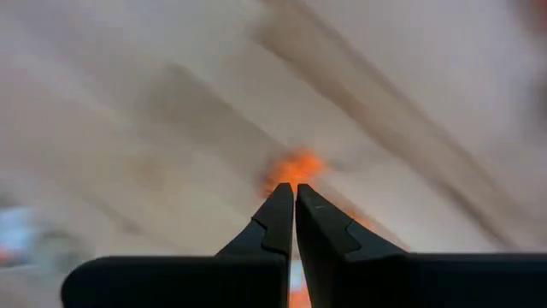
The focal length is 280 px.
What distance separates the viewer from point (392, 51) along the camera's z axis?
0.411ft

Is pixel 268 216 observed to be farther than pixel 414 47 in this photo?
No

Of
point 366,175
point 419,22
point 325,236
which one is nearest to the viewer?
point 325,236

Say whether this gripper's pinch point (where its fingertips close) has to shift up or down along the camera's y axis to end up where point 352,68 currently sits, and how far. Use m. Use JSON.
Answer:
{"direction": "up", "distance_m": 0.057}

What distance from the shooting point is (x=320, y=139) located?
0.458 ft

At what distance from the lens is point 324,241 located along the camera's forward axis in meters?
0.069

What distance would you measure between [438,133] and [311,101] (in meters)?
0.068

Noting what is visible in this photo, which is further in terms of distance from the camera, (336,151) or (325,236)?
(336,151)

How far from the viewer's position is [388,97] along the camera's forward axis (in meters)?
0.133

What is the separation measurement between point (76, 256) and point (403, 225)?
18.8 centimetres

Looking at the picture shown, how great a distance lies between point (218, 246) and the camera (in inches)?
6.36

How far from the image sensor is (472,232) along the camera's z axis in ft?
0.538

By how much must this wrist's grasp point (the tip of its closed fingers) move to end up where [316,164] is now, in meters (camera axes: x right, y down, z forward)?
(0.013, -0.012, 0.035)

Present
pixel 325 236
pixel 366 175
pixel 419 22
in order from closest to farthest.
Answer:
pixel 325 236, pixel 419 22, pixel 366 175

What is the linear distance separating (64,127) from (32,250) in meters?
0.071

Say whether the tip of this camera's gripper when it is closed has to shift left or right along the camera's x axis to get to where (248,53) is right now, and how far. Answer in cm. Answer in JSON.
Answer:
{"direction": "left", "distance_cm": 2.1}

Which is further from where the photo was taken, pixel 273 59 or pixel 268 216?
pixel 273 59

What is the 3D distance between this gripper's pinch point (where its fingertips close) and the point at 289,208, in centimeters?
2.7

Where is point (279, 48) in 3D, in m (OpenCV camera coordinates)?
(0.003, -0.046, 0.123)

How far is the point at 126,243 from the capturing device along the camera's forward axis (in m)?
0.158

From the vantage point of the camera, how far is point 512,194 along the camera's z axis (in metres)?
0.155

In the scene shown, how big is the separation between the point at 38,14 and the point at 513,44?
0.685 feet

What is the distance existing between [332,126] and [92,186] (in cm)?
12.8

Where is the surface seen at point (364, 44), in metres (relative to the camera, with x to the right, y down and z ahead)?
(0.041, -0.048, 0.124)

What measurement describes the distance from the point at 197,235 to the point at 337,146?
0.092 metres

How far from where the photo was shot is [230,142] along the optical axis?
0.138m

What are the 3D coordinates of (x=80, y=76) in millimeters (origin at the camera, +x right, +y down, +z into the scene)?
(-87, -34, 125)
